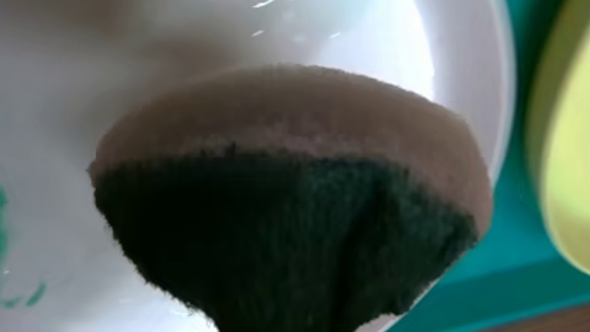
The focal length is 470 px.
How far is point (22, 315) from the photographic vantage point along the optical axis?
14.4 cm

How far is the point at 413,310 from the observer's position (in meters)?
0.19

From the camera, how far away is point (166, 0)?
0.337ft

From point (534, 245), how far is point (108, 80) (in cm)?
17.4

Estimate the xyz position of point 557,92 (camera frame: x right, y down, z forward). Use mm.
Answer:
(75, -21, 135)

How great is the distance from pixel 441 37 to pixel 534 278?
0.426 feet

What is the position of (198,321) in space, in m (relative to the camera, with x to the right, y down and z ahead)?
(-0.034, 0.053, 0.165)

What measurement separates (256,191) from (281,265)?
11 mm

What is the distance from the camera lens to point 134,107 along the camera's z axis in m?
0.11

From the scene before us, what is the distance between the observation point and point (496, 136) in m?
0.14

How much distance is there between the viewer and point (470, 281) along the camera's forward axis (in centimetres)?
19.8

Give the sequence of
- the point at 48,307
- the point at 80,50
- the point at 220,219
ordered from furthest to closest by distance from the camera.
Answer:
the point at 48,307, the point at 80,50, the point at 220,219

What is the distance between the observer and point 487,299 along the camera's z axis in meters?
0.20

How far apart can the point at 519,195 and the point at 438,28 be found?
8.5 centimetres

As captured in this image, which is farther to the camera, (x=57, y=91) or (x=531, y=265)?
(x=531, y=265)

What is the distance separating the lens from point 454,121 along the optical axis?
5.38 inches

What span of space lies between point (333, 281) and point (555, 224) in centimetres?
12.4

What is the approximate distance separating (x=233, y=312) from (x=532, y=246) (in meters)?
0.17

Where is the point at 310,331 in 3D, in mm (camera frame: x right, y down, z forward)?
(2, 24, 70)

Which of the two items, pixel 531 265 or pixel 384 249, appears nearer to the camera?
pixel 384 249

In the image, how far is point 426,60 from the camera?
0.416ft

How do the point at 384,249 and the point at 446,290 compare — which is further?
the point at 446,290

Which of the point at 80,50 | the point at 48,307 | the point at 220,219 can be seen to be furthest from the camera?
the point at 48,307
